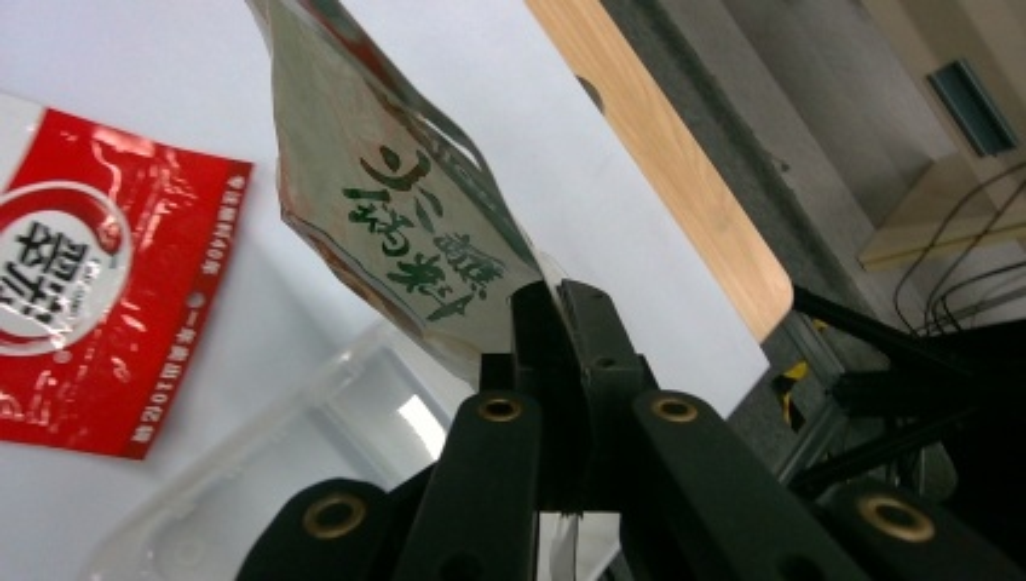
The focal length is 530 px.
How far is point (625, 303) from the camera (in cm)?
36.8
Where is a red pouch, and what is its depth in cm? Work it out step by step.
Position in the image: (119, 202)
Opposite edges: (50, 443), (125, 135)
Size in the image = √((125 - 50)² + (443 - 135)²) = 317 px
Actual size ≈ 15.4 cm
Depth = focal length · actual size / size in the image = 530 · 15.4 / 317 = 25.7 cm
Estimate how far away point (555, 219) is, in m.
0.360
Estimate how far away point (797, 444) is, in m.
1.185
